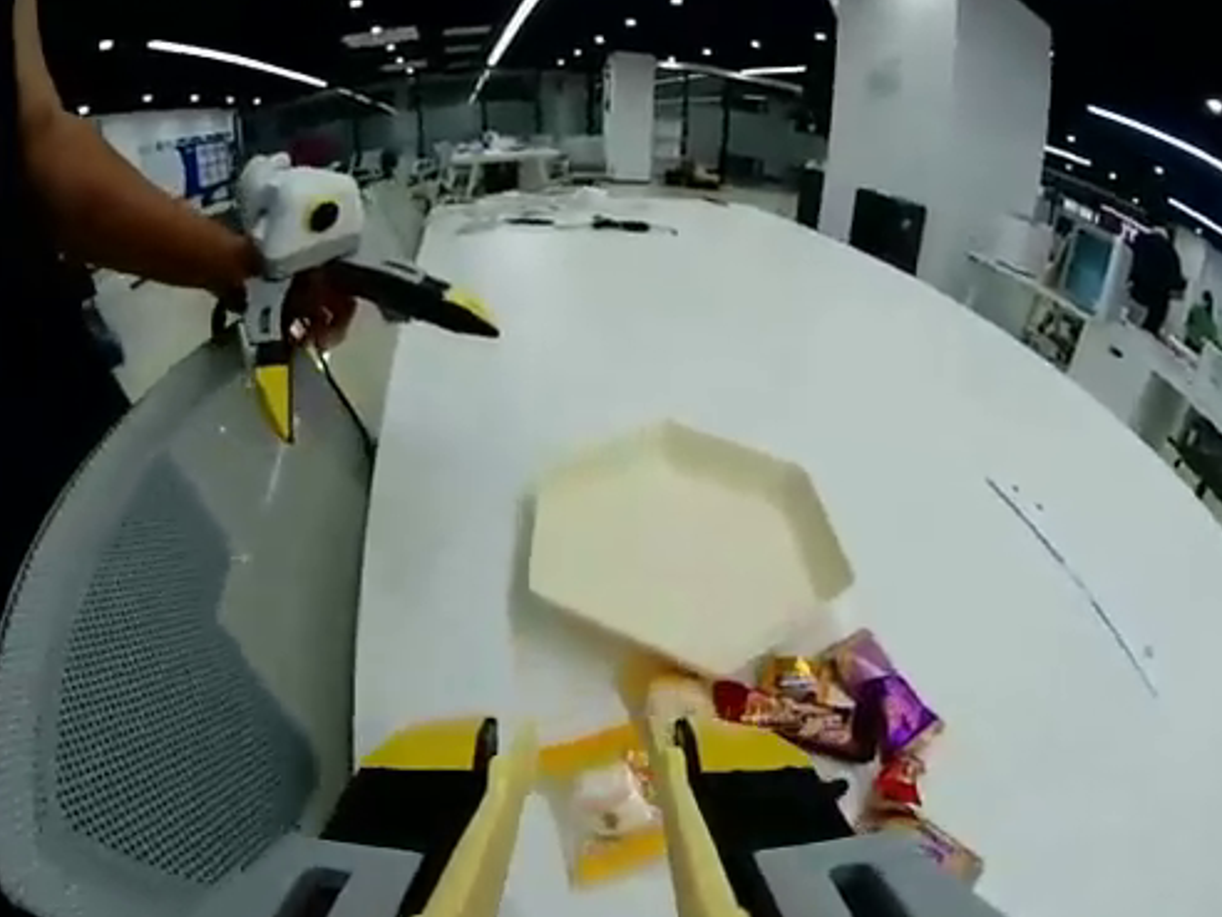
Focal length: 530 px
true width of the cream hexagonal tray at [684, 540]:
208 millimeters.
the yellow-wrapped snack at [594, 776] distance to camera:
212 millimeters.
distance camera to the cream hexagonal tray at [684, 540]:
357 millimeters.
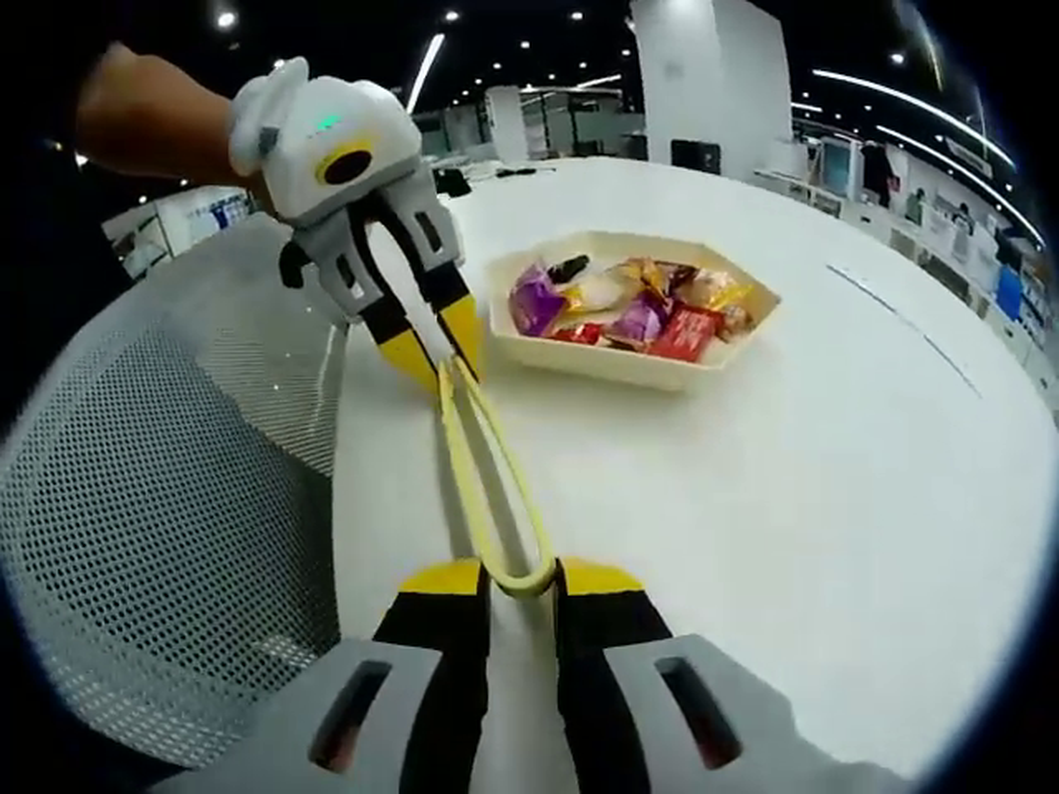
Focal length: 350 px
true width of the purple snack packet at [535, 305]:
35 millimeters.
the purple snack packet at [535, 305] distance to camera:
213 millimeters.
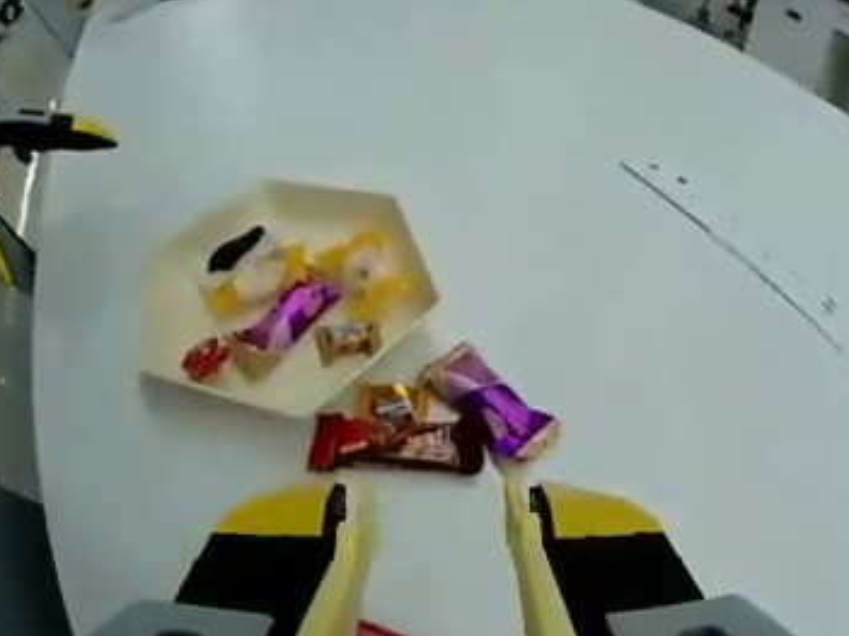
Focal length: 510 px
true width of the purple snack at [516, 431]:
36 millimeters.
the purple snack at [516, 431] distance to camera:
280 millimeters.
